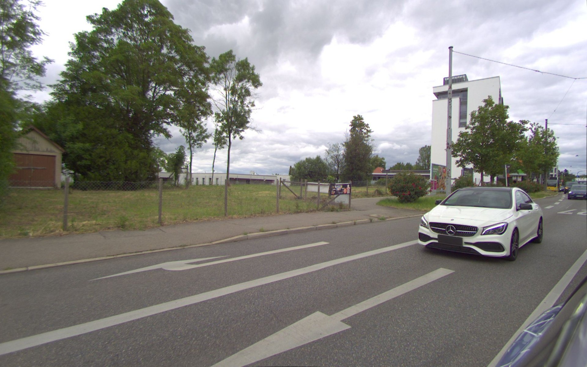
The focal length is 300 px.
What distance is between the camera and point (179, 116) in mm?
23528

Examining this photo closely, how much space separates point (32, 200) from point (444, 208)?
1543cm

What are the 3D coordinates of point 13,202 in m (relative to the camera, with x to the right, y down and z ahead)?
(-10.72, 0.82, 11.79)

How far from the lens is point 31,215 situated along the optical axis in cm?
930

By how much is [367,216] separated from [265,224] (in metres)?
4.77

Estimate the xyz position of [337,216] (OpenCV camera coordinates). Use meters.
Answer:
(1.89, 1.36, 11.85)

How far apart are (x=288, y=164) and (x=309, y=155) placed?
13.9 ft

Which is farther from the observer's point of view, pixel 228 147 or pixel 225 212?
pixel 228 147

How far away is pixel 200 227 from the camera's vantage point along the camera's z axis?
876 centimetres

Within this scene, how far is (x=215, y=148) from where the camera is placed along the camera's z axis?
133 feet

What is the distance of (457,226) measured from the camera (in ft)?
19.8

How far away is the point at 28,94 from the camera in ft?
60.0

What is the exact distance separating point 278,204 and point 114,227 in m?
7.57

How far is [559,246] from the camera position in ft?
23.6

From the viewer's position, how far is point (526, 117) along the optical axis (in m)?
25.5

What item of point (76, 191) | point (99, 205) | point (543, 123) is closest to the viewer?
point (99, 205)

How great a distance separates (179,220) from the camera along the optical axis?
9.40 m

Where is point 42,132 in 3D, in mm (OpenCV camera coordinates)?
(-16260, -3028, 19999)

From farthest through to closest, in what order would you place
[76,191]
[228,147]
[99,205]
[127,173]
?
[228,147] > [127,173] > [76,191] > [99,205]

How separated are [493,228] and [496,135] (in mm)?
24780

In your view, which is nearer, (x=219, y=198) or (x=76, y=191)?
(x=219, y=198)

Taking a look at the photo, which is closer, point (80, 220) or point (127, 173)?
point (80, 220)

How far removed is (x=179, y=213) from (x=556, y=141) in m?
52.2
